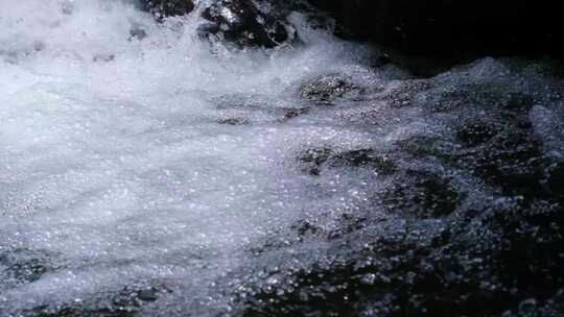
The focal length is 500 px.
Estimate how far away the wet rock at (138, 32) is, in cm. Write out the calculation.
Opposite edges: (129, 33), (147, 33)
Physical size ≈ 17.0 cm
Size in pixels = 147 − 129 = 18 px
Distance from the camera = focal length × physical size ÷ size in pixels = 500 × 17.0 ÷ 18 = 472.2 cm
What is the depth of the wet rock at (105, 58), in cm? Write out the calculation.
Opposite edges: (93, 57), (114, 57)
Physical size ≈ 19.5 cm
Size in pixels = 114 − 93 = 21 px
Distance from the camera = focal length × physical size ÷ size in pixels = 500 × 19.5 ÷ 21 = 464.3 cm
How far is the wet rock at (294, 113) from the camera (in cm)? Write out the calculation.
Opposite edges: (284, 112), (308, 110)
Physical size ≈ 17.9 cm
Size in pixels = √((308 − 284)² + (112 − 110)²) = 24 px
Distance from the camera = focal length × physical size ÷ size in pixels = 500 × 17.9 ÷ 24 = 372.9 cm
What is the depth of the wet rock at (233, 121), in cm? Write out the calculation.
Opposite edges: (217, 121), (249, 121)
Physical size ≈ 23.2 cm
Size in pixels = 249 − 217 = 32 px
Distance from the camera = focal length × physical size ÷ size in pixels = 500 × 23.2 ÷ 32 = 362.5 cm
